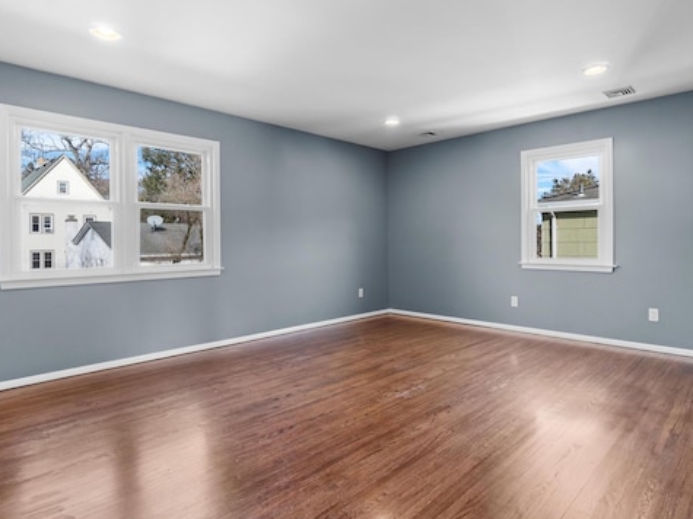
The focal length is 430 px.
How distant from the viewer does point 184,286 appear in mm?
4404

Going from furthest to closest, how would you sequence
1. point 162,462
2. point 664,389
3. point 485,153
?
point 485,153, point 664,389, point 162,462

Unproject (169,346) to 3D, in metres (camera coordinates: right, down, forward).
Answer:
(-1.74, 0.85, 4.29)

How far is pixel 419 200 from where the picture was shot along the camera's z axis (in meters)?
6.36

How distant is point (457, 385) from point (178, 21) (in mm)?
3244

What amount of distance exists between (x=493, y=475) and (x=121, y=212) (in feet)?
12.0

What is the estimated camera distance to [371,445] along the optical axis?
2437 mm

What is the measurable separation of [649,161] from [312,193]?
3.73 metres

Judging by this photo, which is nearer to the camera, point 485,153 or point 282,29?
point 282,29

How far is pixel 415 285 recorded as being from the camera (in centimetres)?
650

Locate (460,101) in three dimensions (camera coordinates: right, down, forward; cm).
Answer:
(115, -161, 435)

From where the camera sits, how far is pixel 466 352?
4.41 metres

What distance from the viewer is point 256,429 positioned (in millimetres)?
2647

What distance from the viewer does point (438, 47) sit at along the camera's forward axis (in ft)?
10.3

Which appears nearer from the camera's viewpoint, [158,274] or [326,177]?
[158,274]

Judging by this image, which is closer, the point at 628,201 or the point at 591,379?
the point at 591,379

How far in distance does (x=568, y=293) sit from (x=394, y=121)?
2808 mm

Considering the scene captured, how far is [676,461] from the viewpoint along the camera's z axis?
225cm

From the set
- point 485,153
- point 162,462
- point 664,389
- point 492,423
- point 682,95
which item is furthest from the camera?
point 485,153

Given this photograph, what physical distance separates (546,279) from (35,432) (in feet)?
16.3

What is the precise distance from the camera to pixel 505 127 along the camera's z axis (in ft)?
17.6

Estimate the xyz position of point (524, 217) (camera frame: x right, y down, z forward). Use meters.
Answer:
(2.16, -0.51, 5.26)

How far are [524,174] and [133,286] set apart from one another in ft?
14.8
